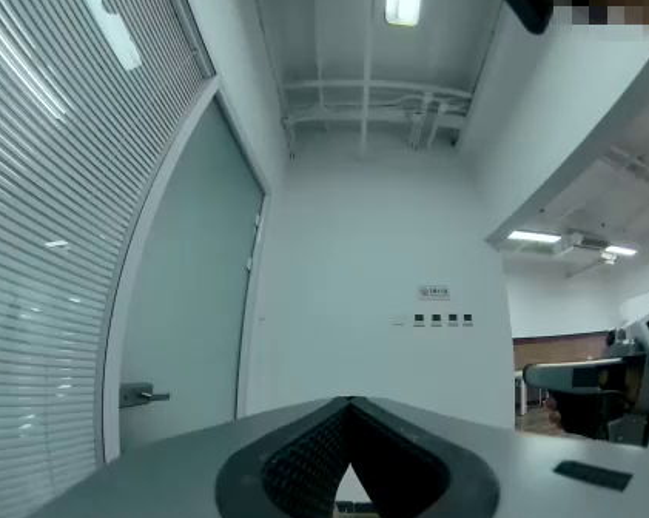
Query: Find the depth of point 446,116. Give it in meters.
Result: 1.771 m
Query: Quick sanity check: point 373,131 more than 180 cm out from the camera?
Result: yes
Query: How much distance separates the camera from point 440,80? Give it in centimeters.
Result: 158.9 cm
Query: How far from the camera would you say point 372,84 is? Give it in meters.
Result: 1.646 m
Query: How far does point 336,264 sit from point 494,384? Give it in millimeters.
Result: 1413 mm
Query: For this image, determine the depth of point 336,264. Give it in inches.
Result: 65.6 in
